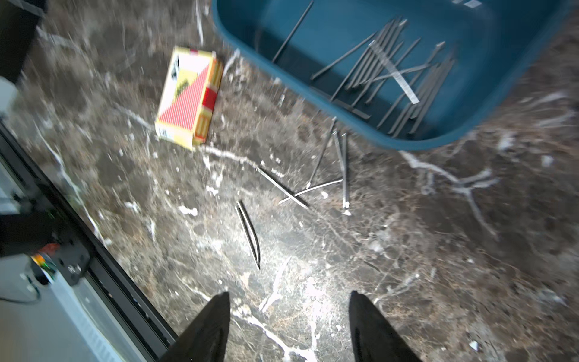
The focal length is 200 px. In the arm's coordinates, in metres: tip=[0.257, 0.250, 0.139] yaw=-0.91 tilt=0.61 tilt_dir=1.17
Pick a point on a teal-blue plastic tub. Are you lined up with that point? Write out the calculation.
Teal-blue plastic tub: pixel (499, 33)
Spot straight below the gripper: (326, 245)
Offset right in the picture ≈ 0.147 m
Offset up in the picture ≈ 0.179 m
Picture right, in the arm's axes = (cos(yaw), sin(yaw)) = (cos(-0.91), sin(-0.91)) = (0.614, -0.790)
Picture up, in the arm's axes = (-sin(yaw), cos(yaw)) = (0.790, 0.614)
Move = offset right × picture right + offset up × picture up = 0.147 × (0.614, -0.790) + 0.179 × (0.790, 0.614) = (0.232, -0.006) m
New position = tip + move = (0.257, 0.250) + (0.232, -0.006) = (0.489, 0.244) m
Distance to move = √(0.232² + (-0.006)²) = 0.232 m
Lined up (within 0.02 m)? 0.232 ≥ 0.02, so no
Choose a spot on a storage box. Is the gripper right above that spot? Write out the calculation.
Storage box: pixel (196, 69)
Spot straight below the gripper: (326, 245)
Offset right in the picture ≈ -0.155 m
Offset up in the picture ≈ 0.192 m
Picture right, in the arm's axes = (cos(yaw), sin(yaw)) = (cos(-0.91), sin(-0.91)) = (0.614, -0.790)
Picture up, in the arm's axes = (-sin(yaw), cos(yaw)) = (0.790, 0.614)
Move = offset right × picture right + offset up × picture up = -0.155 × (0.614, -0.790) + 0.192 × (0.790, 0.614) = (0.057, 0.240) m
New position = tip + move = (0.257, 0.250) + (0.057, 0.240) = (0.314, 0.490) m
Distance to move = √(0.057² + 0.240²) = 0.247 m
Lined up (within 0.02 m)? 0.247 ≥ 0.02, so no
